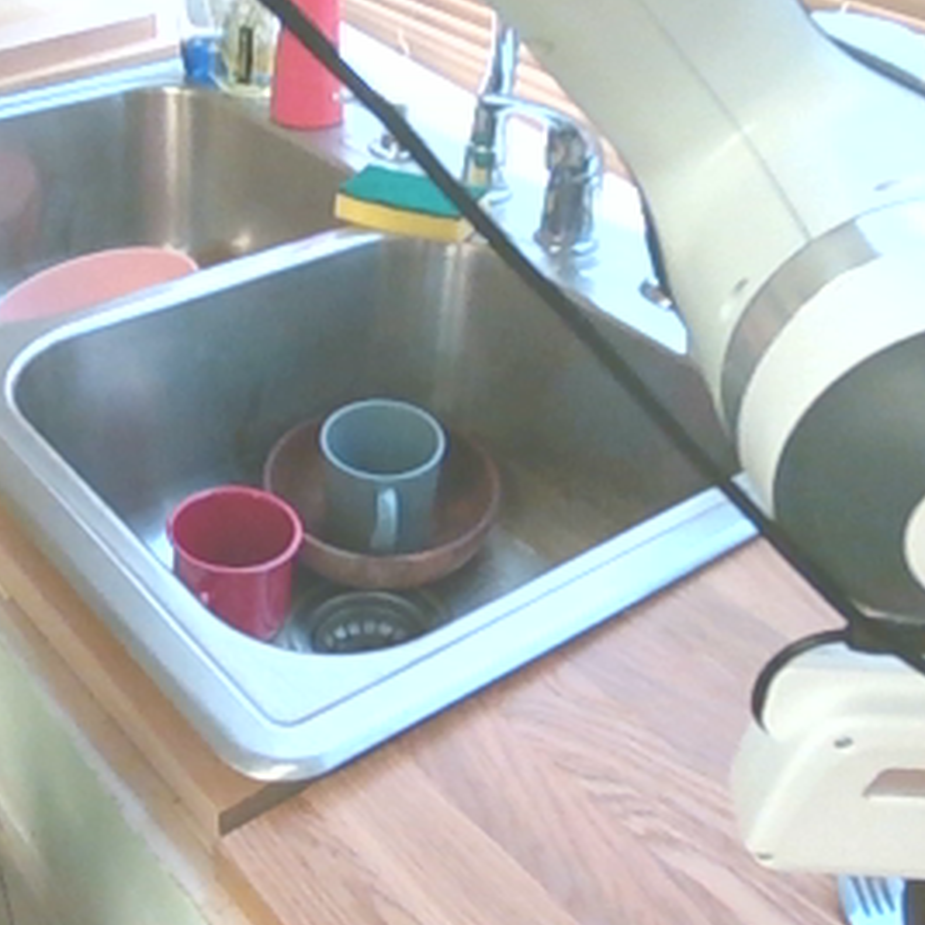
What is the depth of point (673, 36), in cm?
35.6
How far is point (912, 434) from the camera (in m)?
0.29
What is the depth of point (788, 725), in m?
0.41
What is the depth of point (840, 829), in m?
0.42
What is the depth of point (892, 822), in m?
0.42
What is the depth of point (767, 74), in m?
0.37
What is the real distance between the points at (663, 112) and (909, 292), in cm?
10.1
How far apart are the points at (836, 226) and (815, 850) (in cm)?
20.5
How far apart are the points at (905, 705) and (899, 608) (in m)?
0.09
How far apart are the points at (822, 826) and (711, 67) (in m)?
0.23
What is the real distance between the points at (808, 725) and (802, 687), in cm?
1.2
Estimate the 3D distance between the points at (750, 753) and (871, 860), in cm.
4.9
